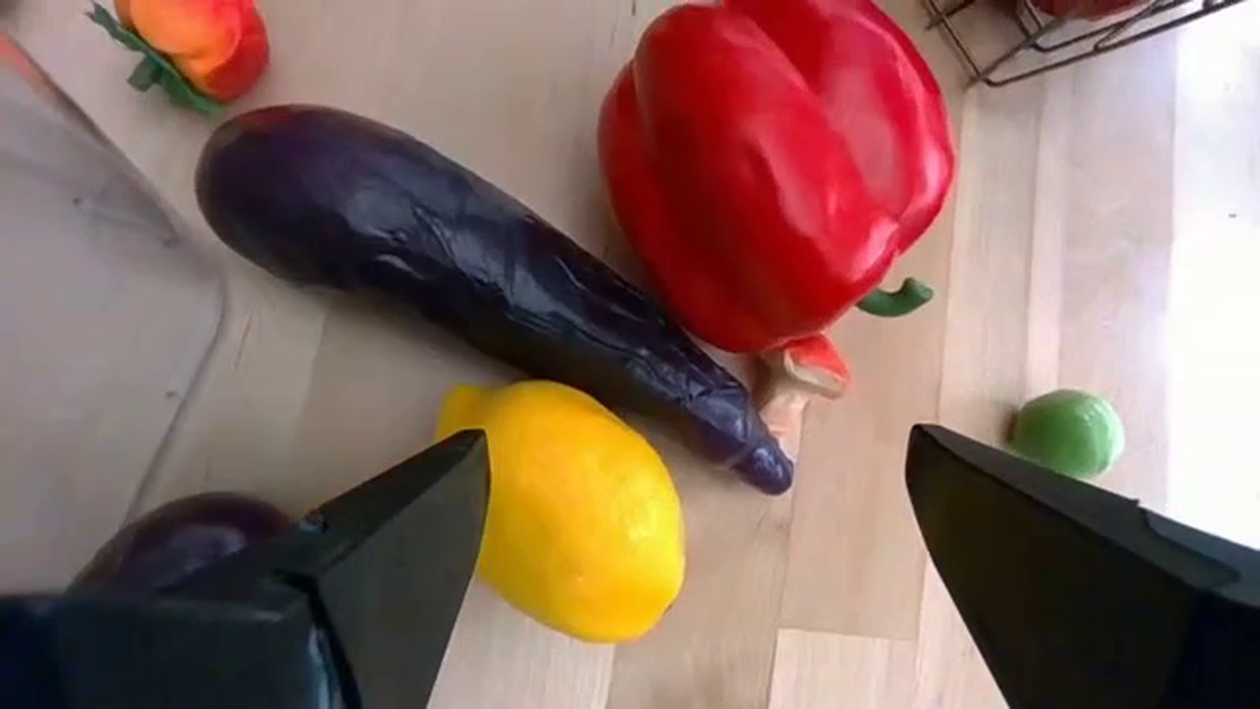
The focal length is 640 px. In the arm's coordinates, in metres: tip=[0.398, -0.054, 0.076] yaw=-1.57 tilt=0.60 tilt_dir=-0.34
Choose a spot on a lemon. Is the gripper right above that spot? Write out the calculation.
Lemon: pixel (579, 562)
Going straight down, the gripper lands at: (638, 470)
Error right in the image ≈ -0.013 m
Error up in the image ≈ -0.019 m
Image right, in the arm's axes = (cos(yaw), sin(yaw)) = (cos(-1.57), sin(-1.57)) = (0.001, -1.000)
Image up, in the arm's axes = (-sin(yaw), cos(yaw)) = (1.000, 0.001)
Move = error right · image right + error up · image up = -0.013 · (0.001, -1.000) + (-0.019) · (1.000, 0.001) = (-0.019, 0.013) m
New position = tip + move = (0.398, -0.054) + (-0.019, 0.013) = (0.379, -0.041) m
Length of the move = √((-0.019)² + 0.013²) = 0.023 m
Lined up (within 0.02 m)? 0.023 ≥ 0.02, so no
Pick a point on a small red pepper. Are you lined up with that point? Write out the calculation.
Small red pepper: pixel (776, 144)
Going straight down, the gripper lands at: (638, 470)
Error right in the image ≈ 0.022 m
Error up in the image ≈ 0.065 m
Image right, in the arm's axes = (cos(yaw), sin(yaw)) = (cos(-1.57), sin(-1.57)) = (0.001, -1.000)
Image up, in the arm's axes = (-sin(yaw), cos(yaw)) = (1.000, 0.001)
Move = error right · image right + error up · image up = 0.022 · (0.001, -1.000) + 0.065 · (1.000, 0.001) = (0.065, -0.022) m
New position = tip + move = (0.398, -0.054) + (0.065, -0.022) = (0.463, -0.076) m
Length of the move = √(0.065² + (-0.022)²) = 0.069 m
Lined up (within 0.02 m)? 0.069 ≥ 0.02, so no
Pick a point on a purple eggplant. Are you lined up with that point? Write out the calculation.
Purple eggplant: pixel (339, 203)
Going straight down, the gripper lands at: (638, 470)
Error right in the image ≈ -0.068 m
Error up in the image ≈ 0.058 m
Image right, in the arm's axes = (cos(yaw), sin(yaw)) = (cos(-1.57), sin(-1.57)) = (0.001, -1.000)
Image up, in the arm's axes = (-sin(yaw), cos(yaw)) = (1.000, 0.001)
Move = error right · image right + error up · image up = -0.068 · (0.001, -1.000) + 0.058 · (1.000, 0.001) = (0.058, 0.068) m
New position = tip + move = (0.398, -0.054) + (0.058, 0.068) = (0.456, 0.014) m
Length of the move = √(0.058² + 0.068²) = 0.089 m
Lined up (within 0.02 m)? 0.089 ≥ 0.02, so no
